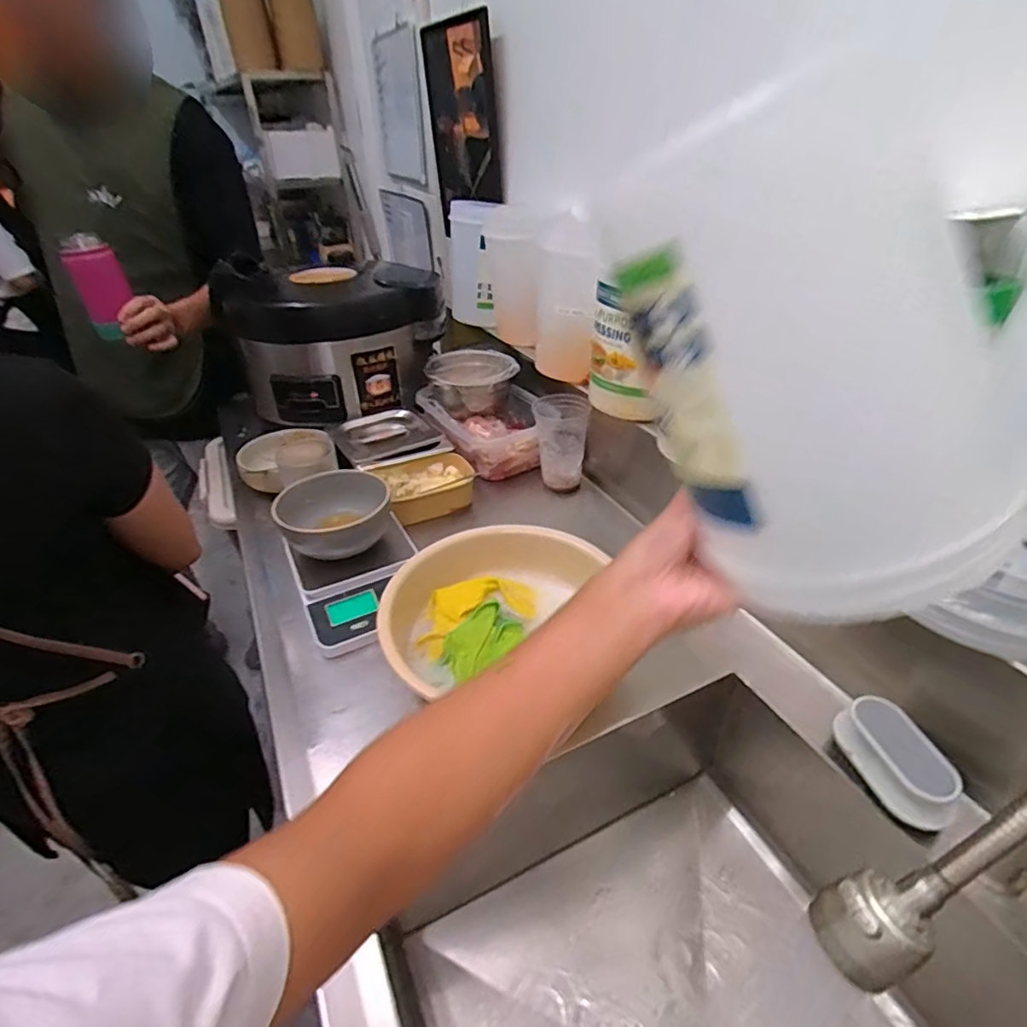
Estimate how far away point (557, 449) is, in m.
0.916
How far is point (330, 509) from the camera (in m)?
0.735
